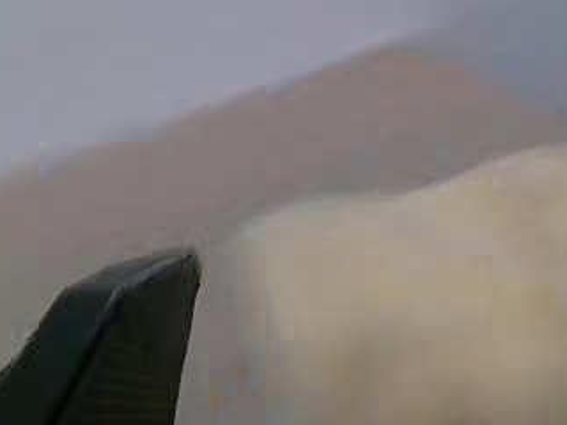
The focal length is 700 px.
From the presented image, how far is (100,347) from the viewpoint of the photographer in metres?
0.072

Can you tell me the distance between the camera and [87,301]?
78 millimetres

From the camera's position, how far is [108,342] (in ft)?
0.242

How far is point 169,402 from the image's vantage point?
9.2 cm
